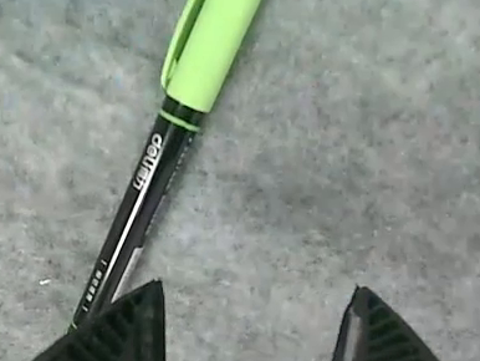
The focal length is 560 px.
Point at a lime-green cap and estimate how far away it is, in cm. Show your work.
Pixel: (223, 4)
Edges: (187, 4), (245, 30)
Apparent size = √((245 - 187)² + (30 - 4)²) = 64 px
Physical size ≈ 1.5 cm
Distance = focal length × physical size / apparent size = 560 × 1.5 / 64 = 13.1 cm
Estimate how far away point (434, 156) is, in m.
0.15
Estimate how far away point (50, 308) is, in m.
0.17
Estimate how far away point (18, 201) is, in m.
0.15
